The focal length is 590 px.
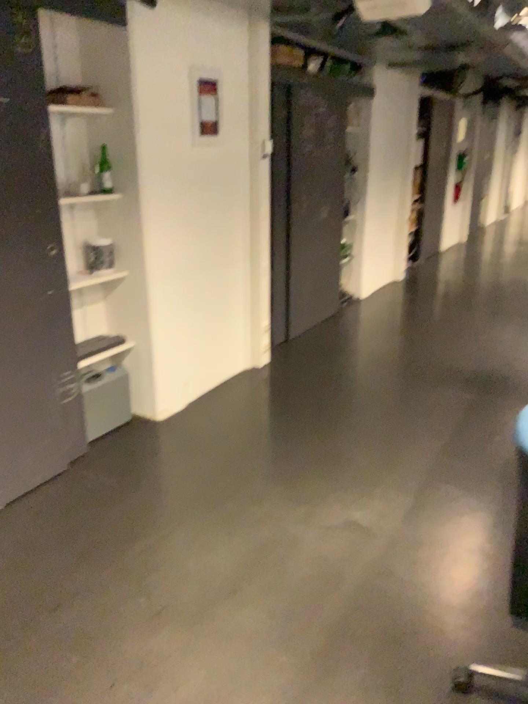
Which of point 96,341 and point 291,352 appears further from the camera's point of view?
point 291,352

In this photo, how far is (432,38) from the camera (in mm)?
3234

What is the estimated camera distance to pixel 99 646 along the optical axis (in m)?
1.85

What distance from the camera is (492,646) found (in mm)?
1892

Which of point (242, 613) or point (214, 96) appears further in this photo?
point (214, 96)

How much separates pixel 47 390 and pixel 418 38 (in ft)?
8.87

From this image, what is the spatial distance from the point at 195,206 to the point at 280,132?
117cm

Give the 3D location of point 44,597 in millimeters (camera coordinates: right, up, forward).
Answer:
(-774, -893, 2076)

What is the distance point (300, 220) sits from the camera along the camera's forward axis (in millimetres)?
4734

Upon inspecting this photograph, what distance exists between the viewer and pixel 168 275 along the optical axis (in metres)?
3.25

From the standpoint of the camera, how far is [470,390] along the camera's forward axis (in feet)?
12.6

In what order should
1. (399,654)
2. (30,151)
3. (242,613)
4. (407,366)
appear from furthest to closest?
(407,366) → (30,151) → (242,613) → (399,654)

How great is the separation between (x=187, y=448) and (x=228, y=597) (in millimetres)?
1121

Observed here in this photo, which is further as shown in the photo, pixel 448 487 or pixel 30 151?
pixel 448 487

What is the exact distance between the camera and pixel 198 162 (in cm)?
337

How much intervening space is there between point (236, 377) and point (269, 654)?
7.91 feet

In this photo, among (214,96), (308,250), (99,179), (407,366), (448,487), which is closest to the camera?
(448,487)

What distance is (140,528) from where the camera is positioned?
2439mm

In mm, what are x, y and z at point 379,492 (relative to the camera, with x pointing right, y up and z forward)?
(541, -687, 2725)

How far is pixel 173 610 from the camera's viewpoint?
2.00m

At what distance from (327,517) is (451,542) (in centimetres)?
51

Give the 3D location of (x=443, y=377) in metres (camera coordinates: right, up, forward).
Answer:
(1.25, -0.23, 4.08)

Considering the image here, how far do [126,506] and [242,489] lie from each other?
1.72ft
